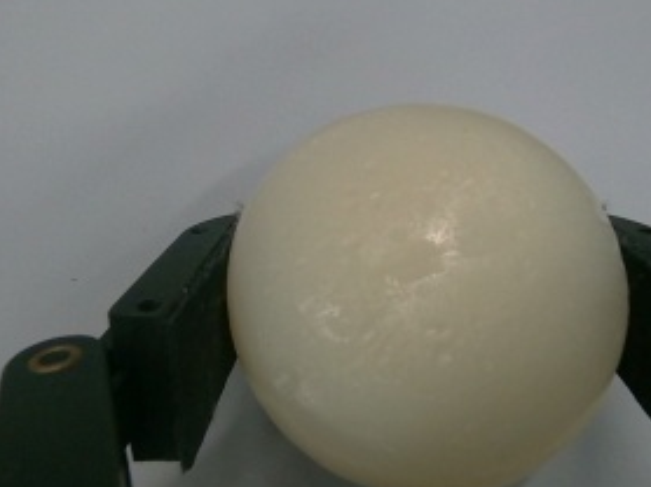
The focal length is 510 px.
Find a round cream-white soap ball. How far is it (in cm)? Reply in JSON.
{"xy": [427, 275], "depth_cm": 7.0}
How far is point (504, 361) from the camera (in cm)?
6.7
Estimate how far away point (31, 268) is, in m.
0.12
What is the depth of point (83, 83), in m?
0.14
